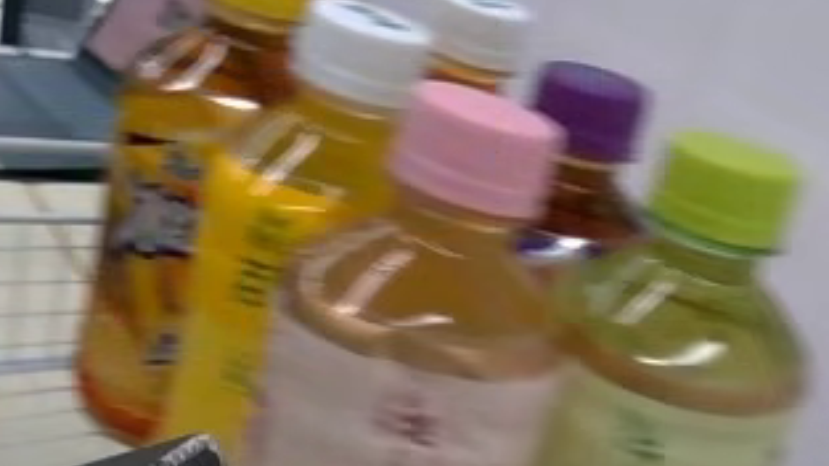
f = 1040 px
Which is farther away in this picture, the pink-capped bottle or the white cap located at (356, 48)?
The white cap
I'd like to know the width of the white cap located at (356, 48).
About 3.2 centimeters
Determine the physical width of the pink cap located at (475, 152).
About 3.2 centimeters
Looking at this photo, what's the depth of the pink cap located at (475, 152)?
About 20.1 centimeters
